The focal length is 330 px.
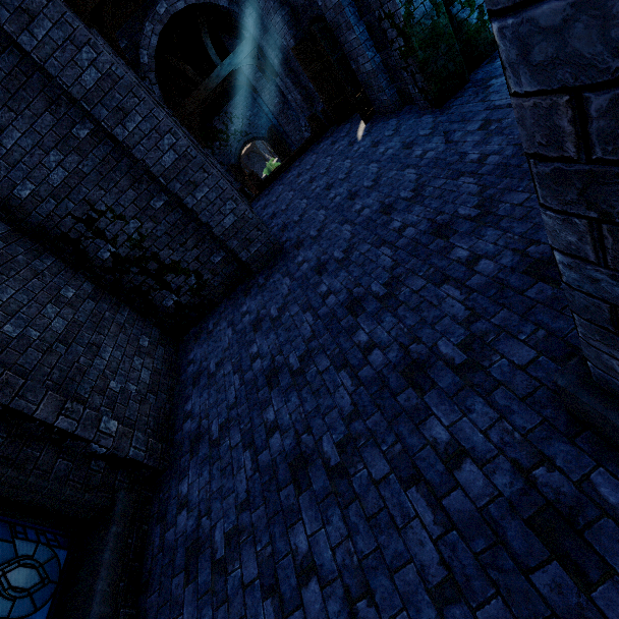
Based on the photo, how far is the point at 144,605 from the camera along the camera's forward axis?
3412 millimetres

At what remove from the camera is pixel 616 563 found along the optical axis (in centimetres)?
165

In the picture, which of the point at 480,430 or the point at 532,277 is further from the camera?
the point at 532,277

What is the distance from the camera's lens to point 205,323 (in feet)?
24.5

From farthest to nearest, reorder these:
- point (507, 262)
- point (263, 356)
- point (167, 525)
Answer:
point (263, 356) > point (167, 525) > point (507, 262)

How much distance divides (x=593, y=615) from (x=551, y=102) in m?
2.33

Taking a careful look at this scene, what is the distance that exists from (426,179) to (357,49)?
481cm

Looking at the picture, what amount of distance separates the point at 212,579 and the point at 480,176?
18.6ft

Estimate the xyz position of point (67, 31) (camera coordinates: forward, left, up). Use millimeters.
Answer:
(4876, 3563, 4107)

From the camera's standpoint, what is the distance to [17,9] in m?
4.65

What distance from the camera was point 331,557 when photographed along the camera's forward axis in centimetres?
254

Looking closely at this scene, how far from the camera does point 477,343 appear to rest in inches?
115

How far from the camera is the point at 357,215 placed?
6.09 metres

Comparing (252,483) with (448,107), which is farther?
(448,107)

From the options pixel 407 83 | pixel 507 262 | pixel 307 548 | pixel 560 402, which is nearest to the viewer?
pixel 560 402

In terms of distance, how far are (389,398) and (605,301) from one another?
215 cm

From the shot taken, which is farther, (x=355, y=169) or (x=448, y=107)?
(x=355, y=169)

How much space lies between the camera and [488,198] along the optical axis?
161 inches

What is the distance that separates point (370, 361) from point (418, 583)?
1.91m

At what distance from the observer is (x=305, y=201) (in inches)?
336

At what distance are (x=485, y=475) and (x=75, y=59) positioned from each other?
7.44m

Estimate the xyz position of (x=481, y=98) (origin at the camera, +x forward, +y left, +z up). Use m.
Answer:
(6.05, -3.20, 3.93)

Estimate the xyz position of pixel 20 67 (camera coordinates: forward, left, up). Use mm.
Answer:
(5120, 4461, 3741)
